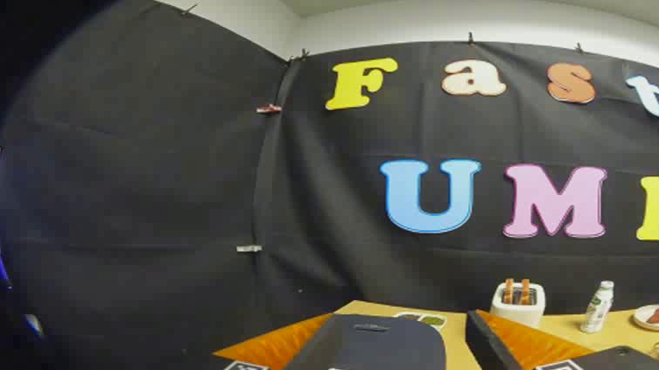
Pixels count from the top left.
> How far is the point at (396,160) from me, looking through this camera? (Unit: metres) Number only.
0.953
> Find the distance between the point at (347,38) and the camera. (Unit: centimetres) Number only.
124.0
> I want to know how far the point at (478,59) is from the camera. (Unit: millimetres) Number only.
871
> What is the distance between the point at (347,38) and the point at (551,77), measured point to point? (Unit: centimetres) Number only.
96.8
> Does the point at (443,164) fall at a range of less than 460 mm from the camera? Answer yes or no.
No
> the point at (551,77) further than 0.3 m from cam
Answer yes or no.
Yes
